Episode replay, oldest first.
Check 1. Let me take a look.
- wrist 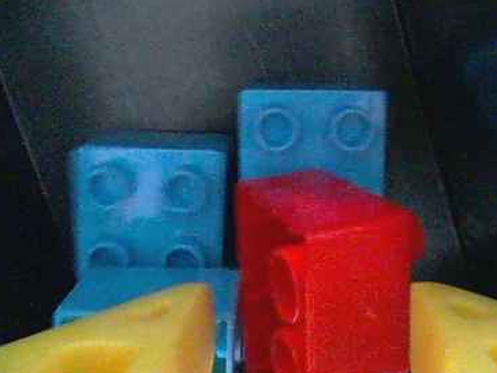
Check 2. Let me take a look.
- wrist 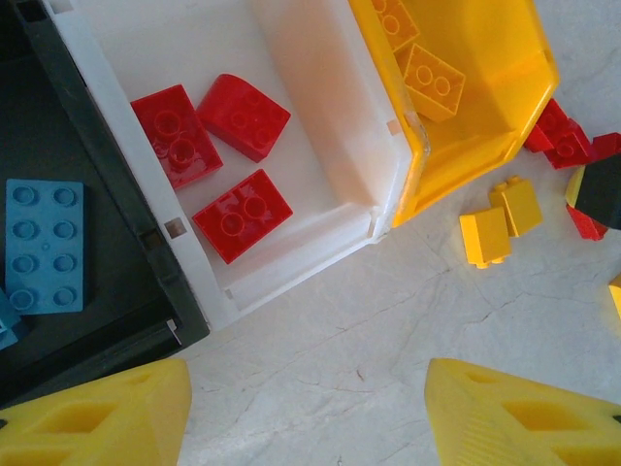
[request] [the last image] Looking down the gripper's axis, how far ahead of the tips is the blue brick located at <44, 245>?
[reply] 3.6 inches
